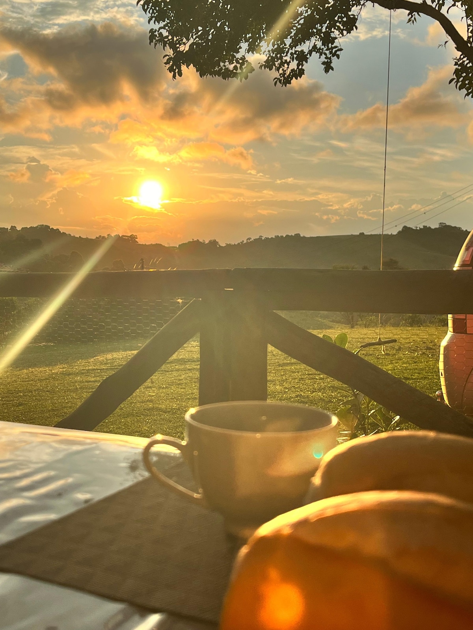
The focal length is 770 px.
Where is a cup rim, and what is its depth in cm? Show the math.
Pixel: (260, 433)
Endpoints: (184, 416), (338, 420)
Size in the image = sqrt((338 - 184)^2 + (420 - 416)^2) = 154 px
Physical size ≈ 8.4 cm
Distance = focal length * physical size / size in the image = 770 * 8.4 / 154 = 42.0 cm
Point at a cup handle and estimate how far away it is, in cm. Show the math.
Pixel: (164, 477)
Endpoints: (153, 438), (202, 506)
Size in the image = sqrt((202 - 153)^2 + (506 - 438)^2) = 84 px
Physical size ≈ 4.7 cm
Distance = focal length * physical size / size in the image = 770 * 4.7 / 84 = 43.1 cm
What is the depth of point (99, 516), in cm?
43.8
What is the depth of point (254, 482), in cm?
40.4
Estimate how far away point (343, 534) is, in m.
0.341
